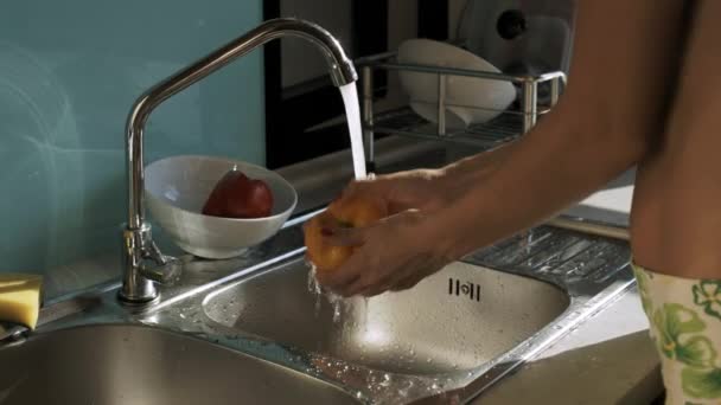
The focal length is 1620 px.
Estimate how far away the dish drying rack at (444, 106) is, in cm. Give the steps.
Endpoints: (362, 102), (568, 81)
True size ≈ 31.6 cm
Size in pixels = √((568 − 362)² + (102 − 81)²) = 207 px
Distance from the camera = focal length × true size / size in pixels = 1620 × 31.6 / 207 = 247.3 cm
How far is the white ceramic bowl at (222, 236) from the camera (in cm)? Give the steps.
Endpoints: (144, 202), (297, 202)
True size ≈ 20.0 cm
Size in pixels = 297 − 144 = 153 px
Distance from the camera = focal length × true size / size in pixels = 1620 × 20.0 / 153 = 211.8 cm
